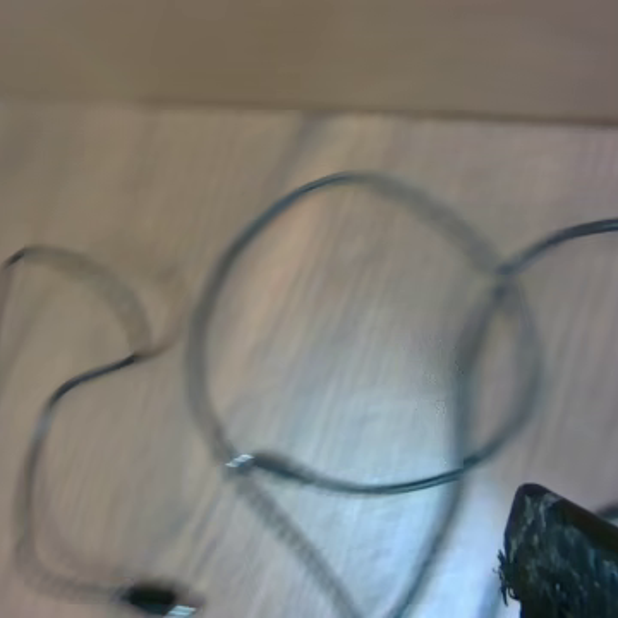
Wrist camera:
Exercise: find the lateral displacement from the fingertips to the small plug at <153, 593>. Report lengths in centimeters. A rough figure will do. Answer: 5 cm left
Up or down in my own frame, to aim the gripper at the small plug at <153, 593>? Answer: down
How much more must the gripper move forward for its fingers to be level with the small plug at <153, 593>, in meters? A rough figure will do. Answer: 0.16 m
